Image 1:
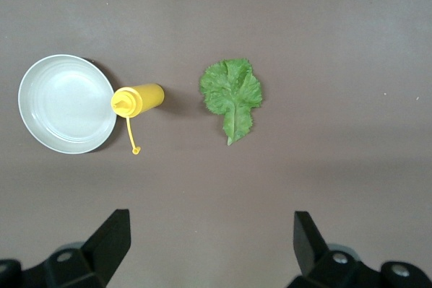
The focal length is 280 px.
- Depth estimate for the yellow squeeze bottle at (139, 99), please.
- 16.9 inches
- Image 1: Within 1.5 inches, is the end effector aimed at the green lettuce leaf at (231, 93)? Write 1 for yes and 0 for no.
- 0
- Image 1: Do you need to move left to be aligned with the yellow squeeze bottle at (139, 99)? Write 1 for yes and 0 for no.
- 1
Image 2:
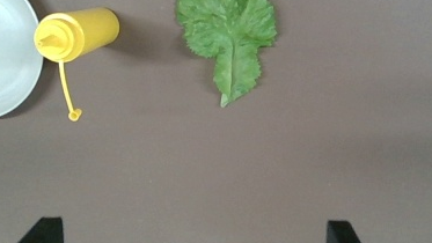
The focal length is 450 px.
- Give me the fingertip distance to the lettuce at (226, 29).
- 15.5 inches
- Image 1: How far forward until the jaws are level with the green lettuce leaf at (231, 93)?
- 15.2 inches
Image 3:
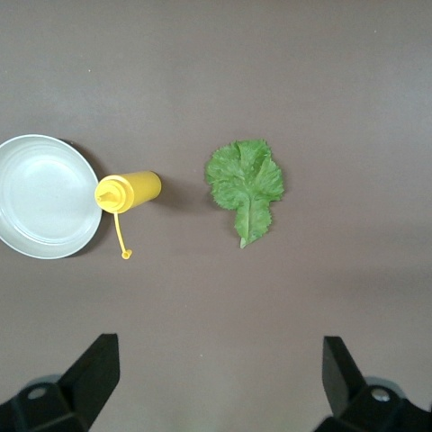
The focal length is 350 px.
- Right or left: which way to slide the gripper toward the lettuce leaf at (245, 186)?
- Right
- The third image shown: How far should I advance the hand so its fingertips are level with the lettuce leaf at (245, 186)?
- 15.2 inches
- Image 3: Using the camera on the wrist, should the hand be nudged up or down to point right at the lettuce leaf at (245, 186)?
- Up
